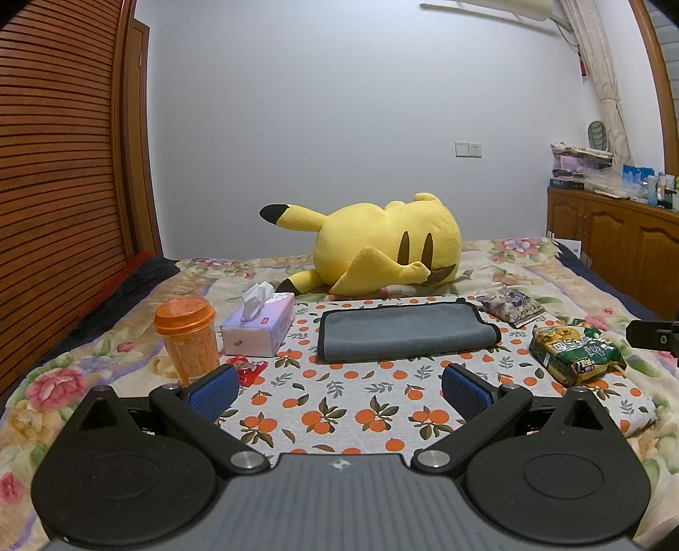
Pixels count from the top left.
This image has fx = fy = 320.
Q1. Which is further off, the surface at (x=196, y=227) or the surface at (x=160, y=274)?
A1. the surface at (x=196, y=227)

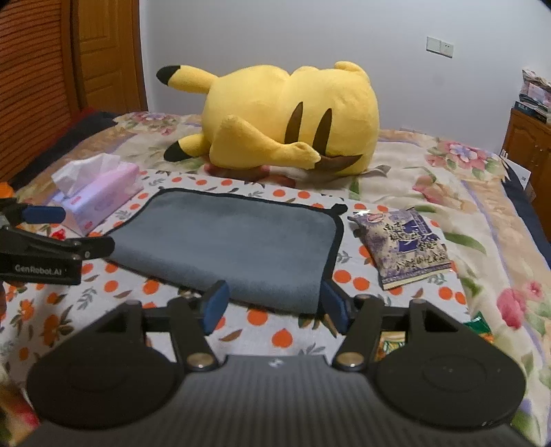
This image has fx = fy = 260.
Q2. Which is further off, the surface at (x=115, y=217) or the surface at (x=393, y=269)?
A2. the surface at (x=115, y=217)

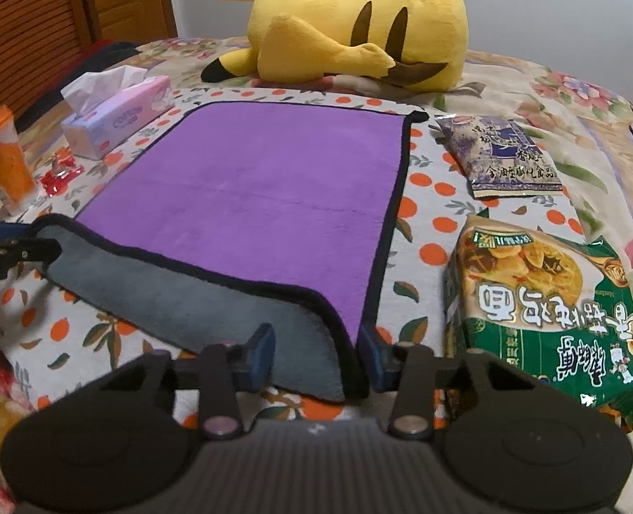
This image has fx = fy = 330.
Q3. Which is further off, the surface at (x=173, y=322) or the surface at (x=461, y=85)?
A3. the surface at (x=461, y=85)

